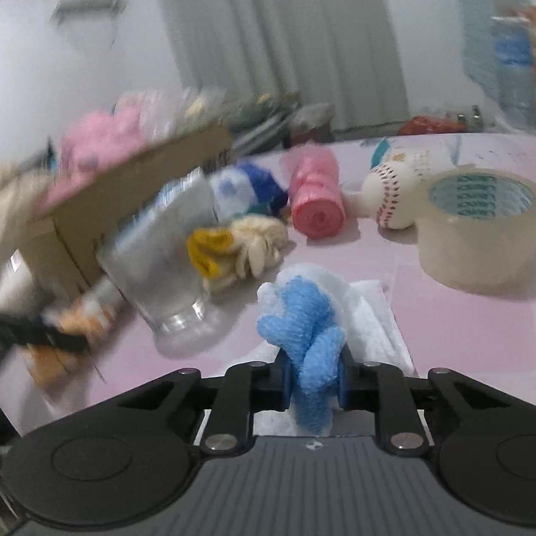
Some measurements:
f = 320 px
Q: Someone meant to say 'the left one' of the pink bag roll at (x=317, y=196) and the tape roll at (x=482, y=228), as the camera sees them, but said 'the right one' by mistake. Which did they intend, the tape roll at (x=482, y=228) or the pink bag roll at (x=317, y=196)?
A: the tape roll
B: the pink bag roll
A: B
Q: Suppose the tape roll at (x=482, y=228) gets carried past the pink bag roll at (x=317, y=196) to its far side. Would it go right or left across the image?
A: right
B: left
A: B
